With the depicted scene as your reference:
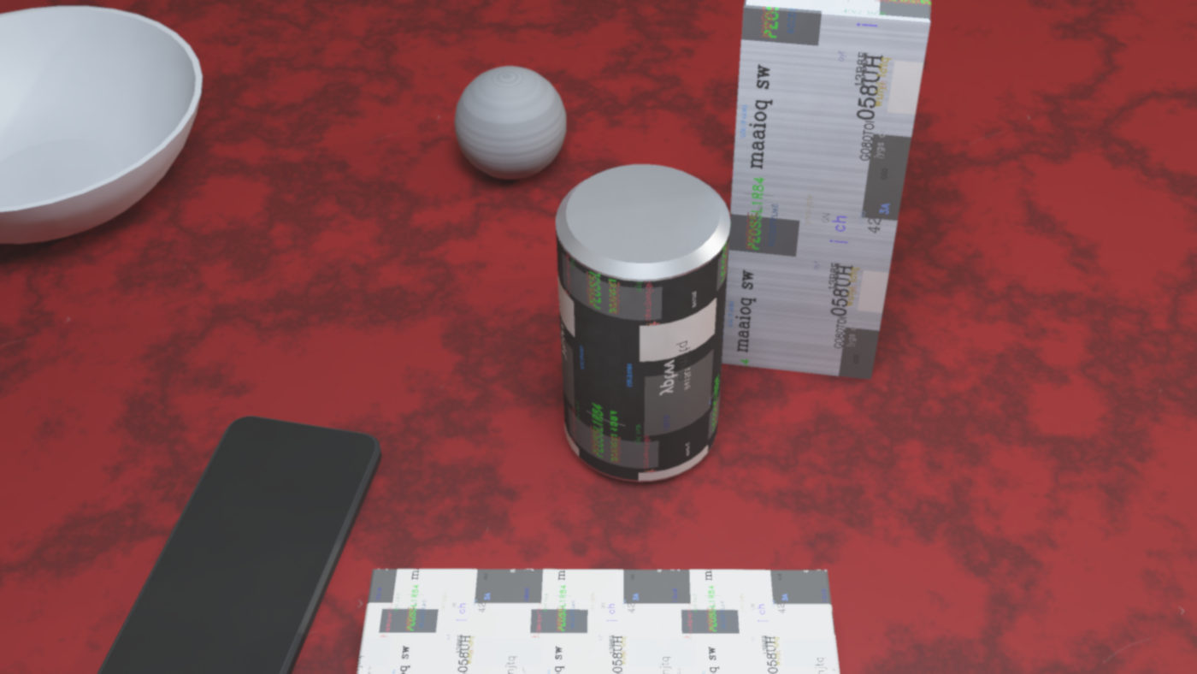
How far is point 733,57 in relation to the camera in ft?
2.77

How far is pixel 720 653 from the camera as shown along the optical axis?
0.52 meters

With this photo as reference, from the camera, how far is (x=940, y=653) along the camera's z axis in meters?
0.56

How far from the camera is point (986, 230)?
736 millimetres

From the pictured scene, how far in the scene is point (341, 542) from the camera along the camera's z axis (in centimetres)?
59.6

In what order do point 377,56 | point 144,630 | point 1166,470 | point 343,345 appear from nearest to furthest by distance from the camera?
point 144,630
point 1166,470
point 343,345
point 377,56

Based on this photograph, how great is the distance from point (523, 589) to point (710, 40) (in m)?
0.42

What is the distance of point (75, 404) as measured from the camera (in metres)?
0.66

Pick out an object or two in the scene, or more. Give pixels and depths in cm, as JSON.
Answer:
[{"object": "can", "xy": [642, 319], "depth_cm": 55.3}]

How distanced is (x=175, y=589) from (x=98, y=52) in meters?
0.35

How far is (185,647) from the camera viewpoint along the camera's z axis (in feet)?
1.83

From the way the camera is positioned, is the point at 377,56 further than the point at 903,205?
Yes

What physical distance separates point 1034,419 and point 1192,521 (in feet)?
0.25

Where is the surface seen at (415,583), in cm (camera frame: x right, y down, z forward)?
(-6.7, 9.0, 54.5)

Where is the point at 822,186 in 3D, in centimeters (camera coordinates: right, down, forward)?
(8.9, -6.0, 59.3)

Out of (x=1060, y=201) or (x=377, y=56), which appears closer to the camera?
(x=1060, y=201)

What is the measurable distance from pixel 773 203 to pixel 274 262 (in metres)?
0.26

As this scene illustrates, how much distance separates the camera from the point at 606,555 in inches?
23.53
